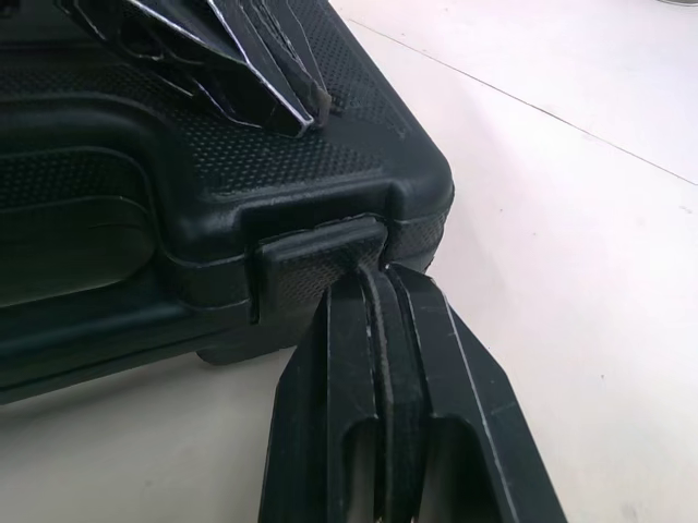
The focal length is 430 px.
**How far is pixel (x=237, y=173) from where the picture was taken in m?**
Pixel (x=237, y=173) sits about 0.085 meters away.

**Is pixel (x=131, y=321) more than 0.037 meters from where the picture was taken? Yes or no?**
Yes

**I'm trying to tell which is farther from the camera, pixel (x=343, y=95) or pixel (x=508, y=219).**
I think pixel (x=508, y=219).

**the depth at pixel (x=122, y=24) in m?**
Estimated at 0.081 meters.

